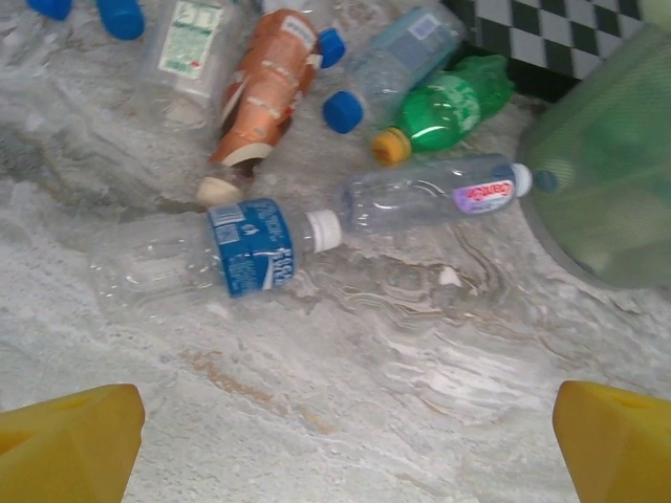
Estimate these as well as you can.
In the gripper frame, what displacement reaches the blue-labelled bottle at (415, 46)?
Right: 6.0 centimetres, up: 8.0 centimetres, forward: 33.1 centimetres.
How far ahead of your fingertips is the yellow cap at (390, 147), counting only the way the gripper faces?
27.4 centimetres.
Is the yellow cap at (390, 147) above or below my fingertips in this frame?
Above.
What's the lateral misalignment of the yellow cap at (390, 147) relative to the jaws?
Right: 3.6 centimetres.
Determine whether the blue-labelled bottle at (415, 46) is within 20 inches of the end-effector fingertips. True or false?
True.
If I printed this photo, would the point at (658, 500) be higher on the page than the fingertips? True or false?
False.
